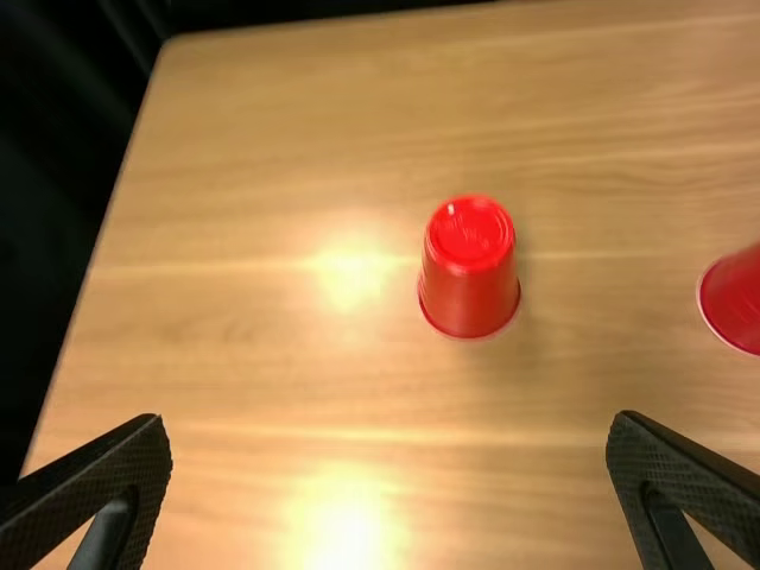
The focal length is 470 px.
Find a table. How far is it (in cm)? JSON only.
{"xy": [239, 143], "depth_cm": 54.8}
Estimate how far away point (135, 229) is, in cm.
52.0
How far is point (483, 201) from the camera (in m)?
0.339
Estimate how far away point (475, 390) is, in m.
0.399
